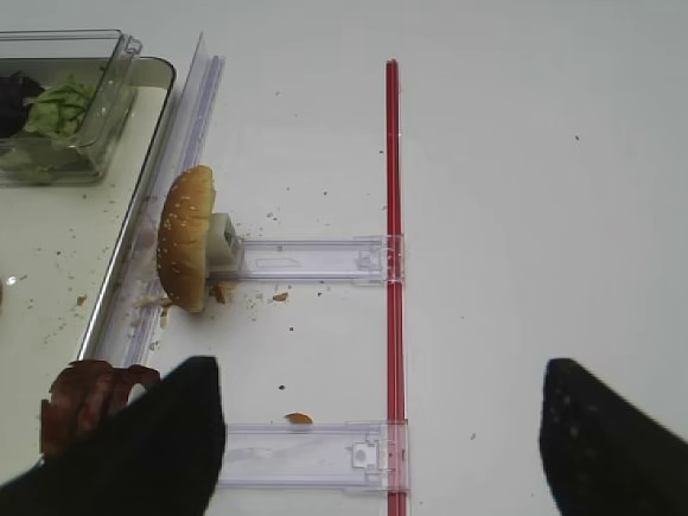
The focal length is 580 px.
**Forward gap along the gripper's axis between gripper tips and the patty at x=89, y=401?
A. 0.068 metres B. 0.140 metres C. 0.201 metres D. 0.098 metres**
B. 0.140 metres

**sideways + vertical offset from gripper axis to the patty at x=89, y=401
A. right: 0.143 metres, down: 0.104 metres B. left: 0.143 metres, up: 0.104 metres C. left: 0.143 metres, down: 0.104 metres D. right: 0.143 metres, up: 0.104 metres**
C. left: 0.143 metres, down: 0.104 metres

